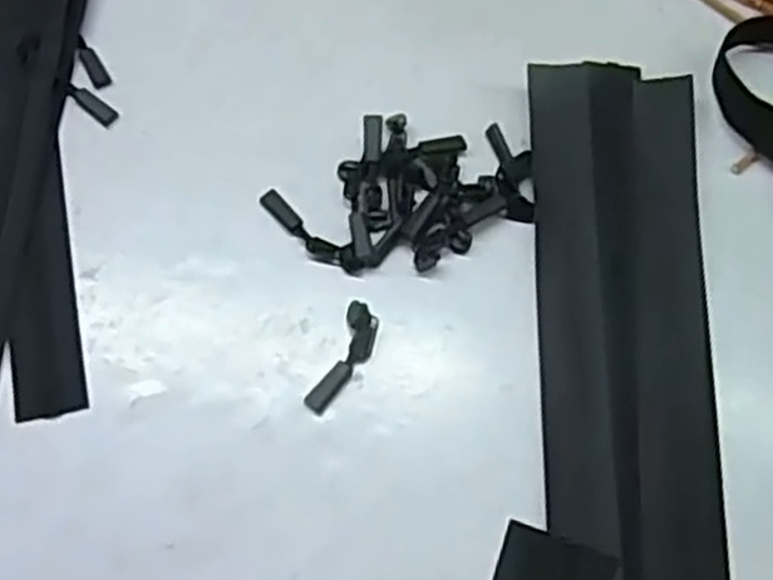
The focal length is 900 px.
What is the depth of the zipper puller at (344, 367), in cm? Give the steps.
Edges: (367, 305), (314, 415)
Real size: about 5.5 cm
Apparent size = sqrt((367 - 314)^2 + (415 - 305)^2) = 122 px
Distance from the camera = focal length * real size / apparent size = 900 * 5.5 / 122 = 40.6 cm
